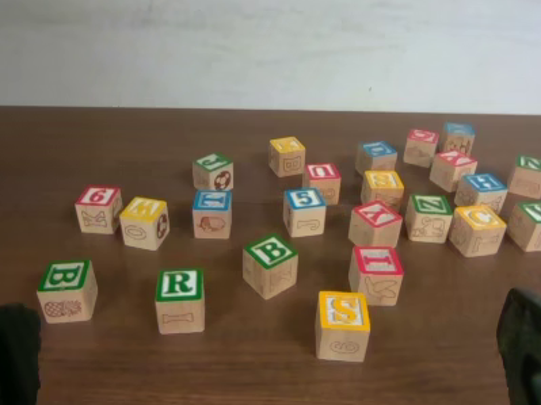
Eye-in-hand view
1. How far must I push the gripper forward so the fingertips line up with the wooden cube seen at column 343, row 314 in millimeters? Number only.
133
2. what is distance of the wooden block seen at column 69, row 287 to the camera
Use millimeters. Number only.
289
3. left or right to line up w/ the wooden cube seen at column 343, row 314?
right
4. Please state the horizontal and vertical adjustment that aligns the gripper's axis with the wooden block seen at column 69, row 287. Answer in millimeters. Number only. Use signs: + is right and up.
-122, -126
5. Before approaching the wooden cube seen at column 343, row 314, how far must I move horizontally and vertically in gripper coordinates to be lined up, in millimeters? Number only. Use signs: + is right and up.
55, -128
